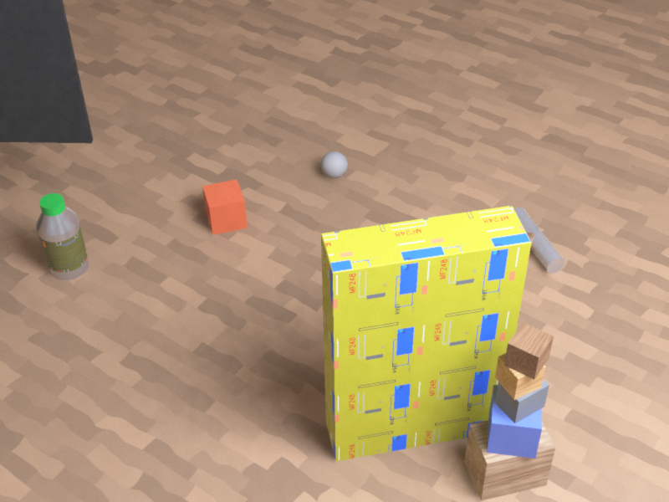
The image puts the cube at (528, 350) at a depth of 91.9 cm.
The block at (505, 468) is at a depth of 102.1 cm.
The distance from the camera to the bottle at (61, 238) minus the distance to point (357, 431) comes out to 19.6 cm.
Point (319, 366) has a depth from the camera of 119.1 cm.
From the lens, point (344, 459) is about 109.1 cm away.
From the viewpoint of this photo, point (320, 356) is 120.3 cm away.
Relative to the camera, point (477, 379) sits at a depth of 104.2 cm.
The estimated depth of point (62, 185) from the camera is 145.2 cm.
